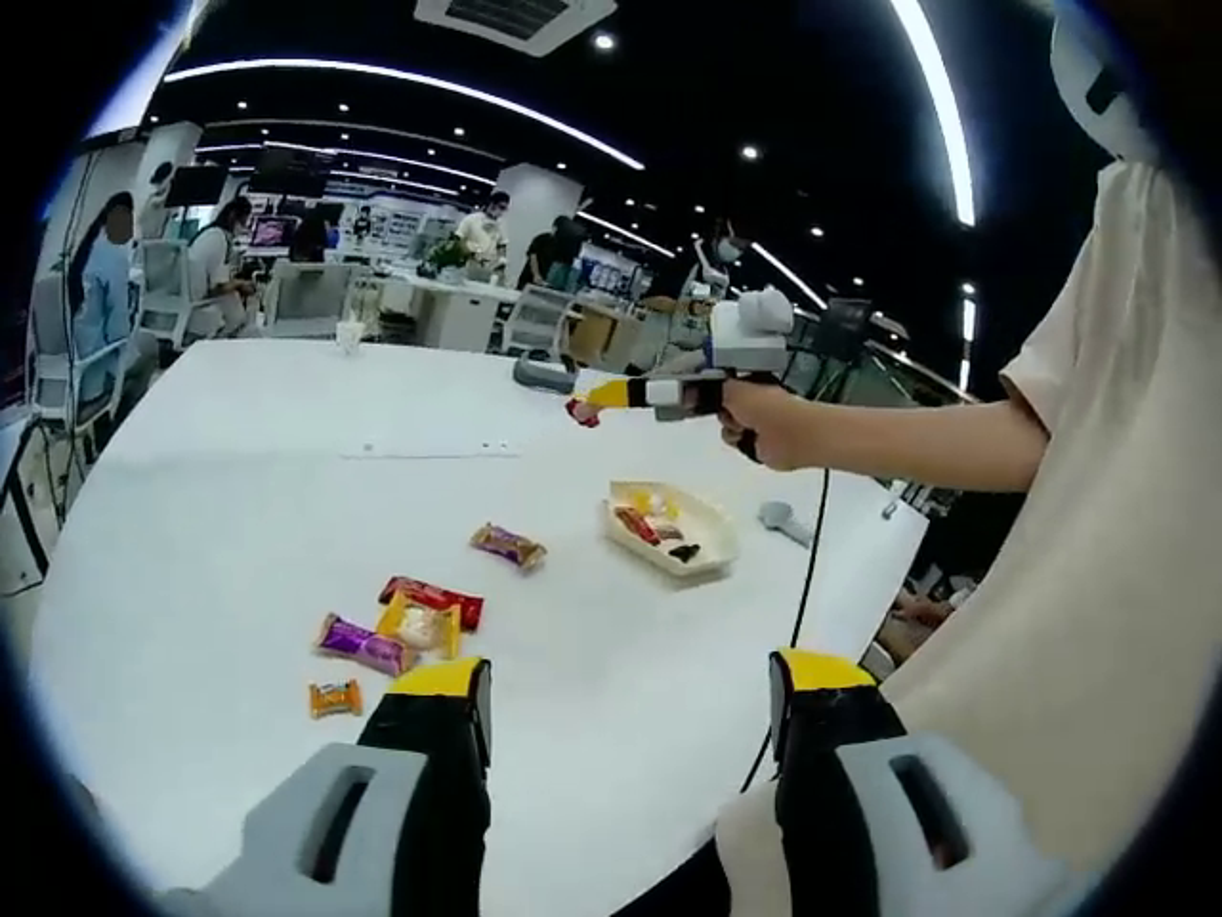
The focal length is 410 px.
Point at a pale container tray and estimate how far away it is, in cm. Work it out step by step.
Position in the image: (707, 526)
Edges: (610, 498), (733, 560)
Size in the image = √((733 − 610)² + (560 − 498)²) = 138 px
Physical size ≈ 20.4 cm
Depth = focal length × physical size ÷ size in the image = 410 × 20.4 ÷ 138 = 60.6 cm
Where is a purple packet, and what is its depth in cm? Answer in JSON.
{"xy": [340, 639], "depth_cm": 23.7}
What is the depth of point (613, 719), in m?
0.292
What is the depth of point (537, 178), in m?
4.584
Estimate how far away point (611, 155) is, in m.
3.417
